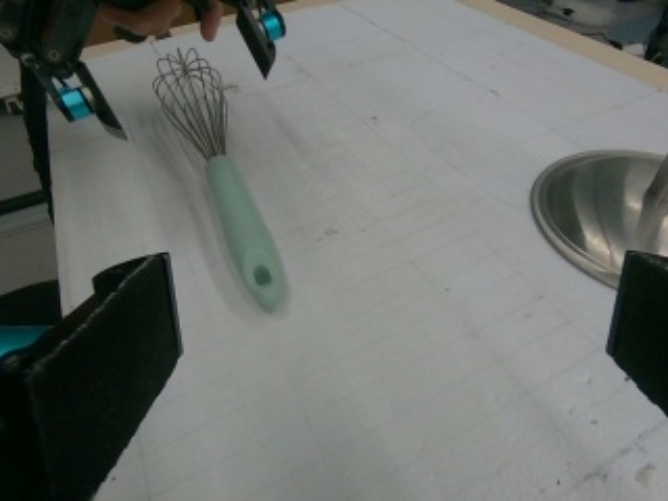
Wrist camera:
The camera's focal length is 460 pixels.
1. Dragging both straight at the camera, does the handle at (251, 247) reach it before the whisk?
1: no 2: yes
2: yes
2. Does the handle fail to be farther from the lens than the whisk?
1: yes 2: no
1: yes
